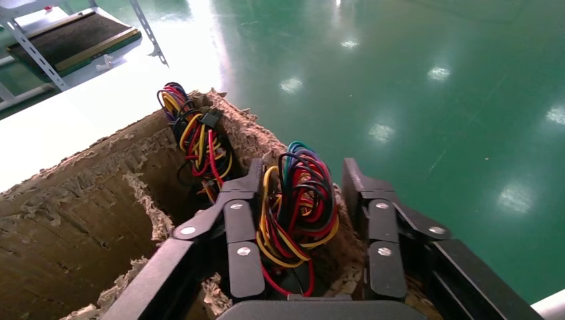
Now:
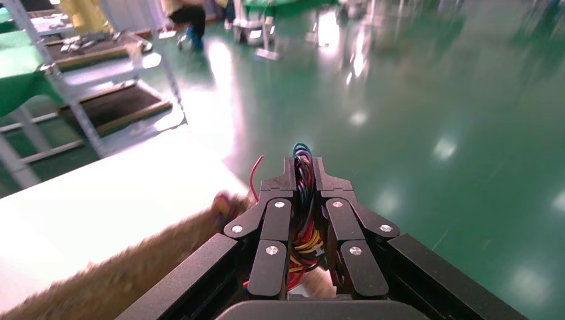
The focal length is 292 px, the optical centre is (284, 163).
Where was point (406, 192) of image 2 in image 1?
[399, 120]
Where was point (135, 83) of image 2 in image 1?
[94, 11]
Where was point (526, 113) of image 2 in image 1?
[529, 30]
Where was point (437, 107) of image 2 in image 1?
[434, 28]
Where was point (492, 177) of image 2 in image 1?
[488, 100]
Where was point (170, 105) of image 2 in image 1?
[138, 34]
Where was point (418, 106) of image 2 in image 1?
[413, 27]
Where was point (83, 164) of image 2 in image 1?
hidden
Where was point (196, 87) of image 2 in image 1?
[168, 16]
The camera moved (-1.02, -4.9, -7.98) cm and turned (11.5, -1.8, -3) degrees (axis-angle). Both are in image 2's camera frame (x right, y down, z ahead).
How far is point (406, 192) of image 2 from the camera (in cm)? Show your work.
Match in image 1: (399, 120)
Lens distortion: small
Corrected for the turn = (399, 120) rotated by (-11.5, 1.8, 3) degrees = (409, 185)
Parallax in y = 185 − 192 = -7 px, too small to triangulate
Estimated depth ≈ 167.5 cm
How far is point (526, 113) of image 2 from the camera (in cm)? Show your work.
Match in image 1: (529, 30)
Lens distortion: small
Corrected for the turn = (529, 30) rotated by (-11.5, 1.8, 3) degrees = (534, 105)
Parallax in x = 534 − 526 = 8 px, too small to triangulate
Estimated depth ≈ 215.2 cm
